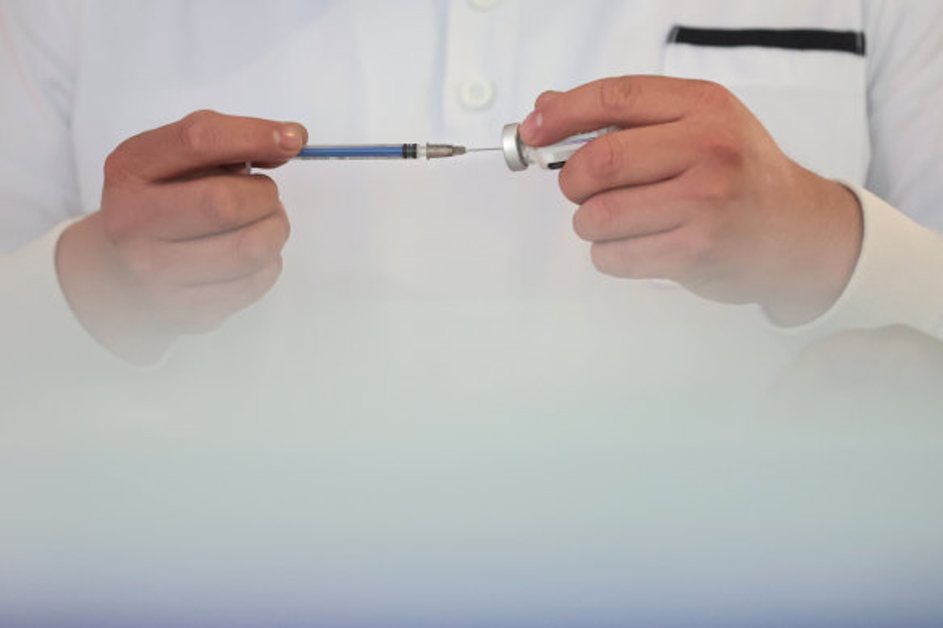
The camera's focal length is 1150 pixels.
- what length is the vial located at (x=543, y=154)
(Unit: cm)
- 4.8cm.
- How wide do my fingers need to spread to hold the syringe barrel located at (x=359, y=152) (cm)?
- 0.6cm.
- Teleop here, how wide is the vial located at (x=543, y=154) so I can set the jaws (cm)?
- 2.3cm.
